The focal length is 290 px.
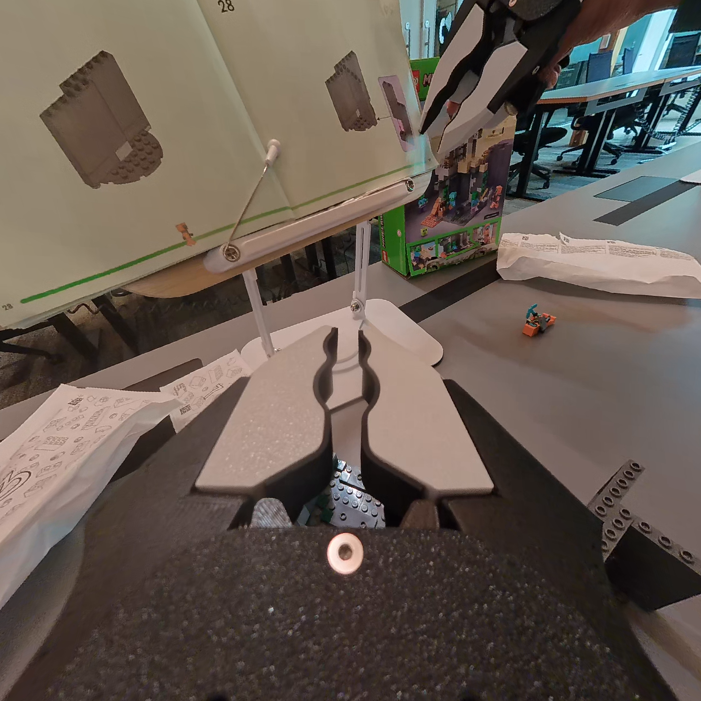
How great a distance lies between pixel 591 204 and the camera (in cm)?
69.7

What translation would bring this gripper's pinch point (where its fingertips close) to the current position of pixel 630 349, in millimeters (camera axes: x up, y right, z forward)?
(-8, 309, 179)

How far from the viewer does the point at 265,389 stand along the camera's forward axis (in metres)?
0.089

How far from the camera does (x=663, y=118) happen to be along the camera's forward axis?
13.701ft

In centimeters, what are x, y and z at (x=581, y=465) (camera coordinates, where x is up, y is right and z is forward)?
(-9.2, 18.5, 23.6)

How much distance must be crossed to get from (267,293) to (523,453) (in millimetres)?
1986

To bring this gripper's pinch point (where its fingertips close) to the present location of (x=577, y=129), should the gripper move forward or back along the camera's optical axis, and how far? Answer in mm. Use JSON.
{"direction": "forward", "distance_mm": 3180}

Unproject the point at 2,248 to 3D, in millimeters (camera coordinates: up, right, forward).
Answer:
(53, -181, 153)

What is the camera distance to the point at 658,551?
0.478ft

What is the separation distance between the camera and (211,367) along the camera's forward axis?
36.9 cm

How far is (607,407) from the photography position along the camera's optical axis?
27.2 centimetres

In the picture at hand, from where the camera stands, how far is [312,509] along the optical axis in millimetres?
227

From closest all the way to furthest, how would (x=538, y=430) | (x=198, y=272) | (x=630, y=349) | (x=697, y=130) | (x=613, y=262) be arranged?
(x=198, y=272), (x=538, y=430), (x=630, y=349), (x=613, y=262), (x=697, y=130)

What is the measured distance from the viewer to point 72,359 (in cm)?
165.6

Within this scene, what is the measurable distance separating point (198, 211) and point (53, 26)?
10.1 centimetres

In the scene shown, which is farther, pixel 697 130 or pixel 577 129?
pixel 697 130

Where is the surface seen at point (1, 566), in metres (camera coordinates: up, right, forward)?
(-0.137, -0.221, 0.186)

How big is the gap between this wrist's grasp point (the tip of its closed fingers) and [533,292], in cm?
39.6

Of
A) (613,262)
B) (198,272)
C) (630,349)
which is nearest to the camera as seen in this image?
(198,272)

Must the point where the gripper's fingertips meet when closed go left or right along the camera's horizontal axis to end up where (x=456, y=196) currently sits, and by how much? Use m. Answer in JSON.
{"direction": "right", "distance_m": 0.163}

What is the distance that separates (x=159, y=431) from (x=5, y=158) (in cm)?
24.4

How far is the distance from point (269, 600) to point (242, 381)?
0.060 m

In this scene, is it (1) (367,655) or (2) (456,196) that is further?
(2) (456,196)

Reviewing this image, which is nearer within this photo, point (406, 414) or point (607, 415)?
point (406, 414)

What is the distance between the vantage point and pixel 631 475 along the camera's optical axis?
0.169m

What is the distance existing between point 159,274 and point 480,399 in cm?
29.2

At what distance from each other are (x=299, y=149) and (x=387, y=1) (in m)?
0.181
